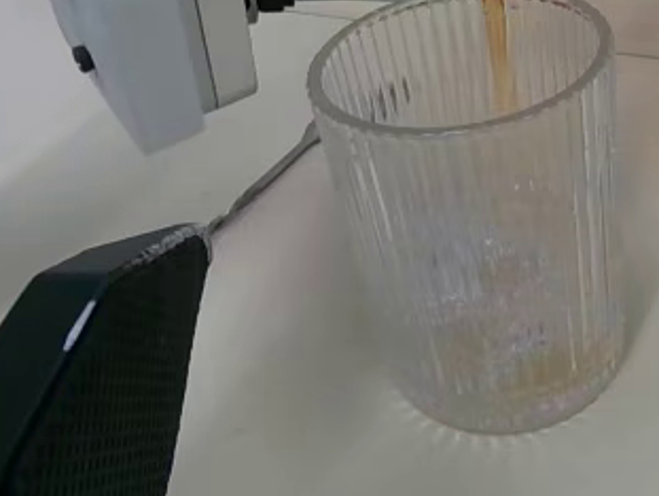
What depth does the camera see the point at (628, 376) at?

Around 21.5 cm.

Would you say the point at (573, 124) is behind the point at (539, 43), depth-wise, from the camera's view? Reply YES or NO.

NO

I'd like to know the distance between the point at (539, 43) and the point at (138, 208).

Roughly 18.1 cm in a straight line.

